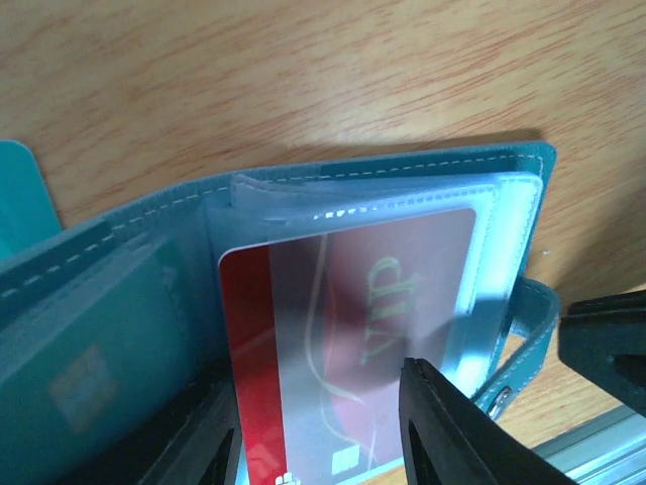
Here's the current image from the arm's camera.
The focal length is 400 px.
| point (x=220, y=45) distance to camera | 6.6 centimeters. |
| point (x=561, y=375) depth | 15.3 centimeters. |
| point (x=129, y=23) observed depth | 6.2 centimeters. |
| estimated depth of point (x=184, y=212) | 7.3 centimeters. |
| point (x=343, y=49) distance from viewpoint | 7.2 centimeters. |
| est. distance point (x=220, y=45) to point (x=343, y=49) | 2.2 centimeters. |
